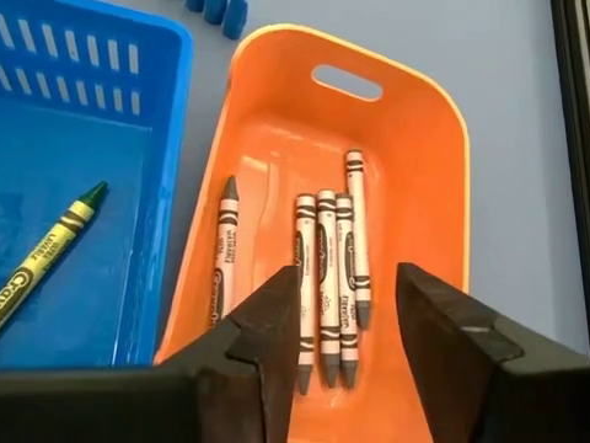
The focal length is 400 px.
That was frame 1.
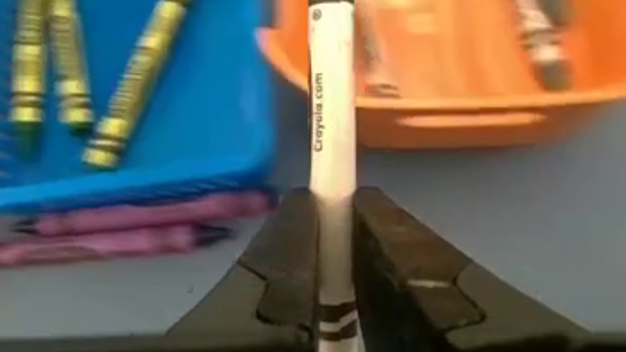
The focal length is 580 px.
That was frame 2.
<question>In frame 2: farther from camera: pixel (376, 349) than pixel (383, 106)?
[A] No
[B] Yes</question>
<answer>[A]</answer>
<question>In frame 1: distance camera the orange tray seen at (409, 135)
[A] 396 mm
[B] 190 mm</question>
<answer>[B]</answer>
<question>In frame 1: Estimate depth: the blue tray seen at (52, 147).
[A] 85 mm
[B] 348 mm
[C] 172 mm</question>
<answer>[C]</answer>
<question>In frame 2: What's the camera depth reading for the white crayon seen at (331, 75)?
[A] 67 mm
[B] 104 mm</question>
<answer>[B]</answer>
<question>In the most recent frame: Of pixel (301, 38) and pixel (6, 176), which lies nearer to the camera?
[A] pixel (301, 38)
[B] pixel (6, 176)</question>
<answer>[A]</answer>
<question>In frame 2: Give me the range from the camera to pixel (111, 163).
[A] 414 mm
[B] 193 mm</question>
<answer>[B]</answer>
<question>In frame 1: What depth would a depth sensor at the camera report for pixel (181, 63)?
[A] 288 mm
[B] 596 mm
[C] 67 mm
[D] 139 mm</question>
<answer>[D]</answer>
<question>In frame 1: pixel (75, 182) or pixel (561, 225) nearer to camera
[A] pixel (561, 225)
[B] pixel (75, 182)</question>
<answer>[B]</answer>
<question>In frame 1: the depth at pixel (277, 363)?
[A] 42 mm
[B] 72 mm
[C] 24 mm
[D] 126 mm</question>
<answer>[B]</answer>
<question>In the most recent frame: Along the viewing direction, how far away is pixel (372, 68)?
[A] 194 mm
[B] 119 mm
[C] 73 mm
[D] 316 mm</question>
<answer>[A]</answer>
